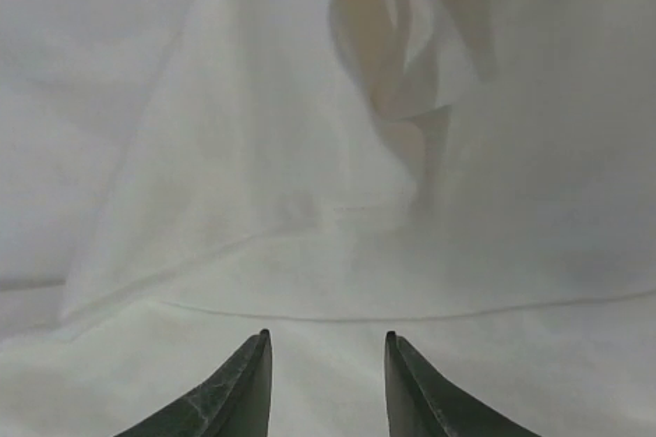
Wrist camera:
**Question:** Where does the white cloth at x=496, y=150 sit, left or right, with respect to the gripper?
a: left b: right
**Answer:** b

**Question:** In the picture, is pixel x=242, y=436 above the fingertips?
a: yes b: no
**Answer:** b

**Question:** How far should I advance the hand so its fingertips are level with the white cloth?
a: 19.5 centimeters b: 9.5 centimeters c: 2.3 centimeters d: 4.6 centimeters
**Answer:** d

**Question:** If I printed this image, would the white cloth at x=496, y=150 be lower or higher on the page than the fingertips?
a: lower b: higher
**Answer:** b

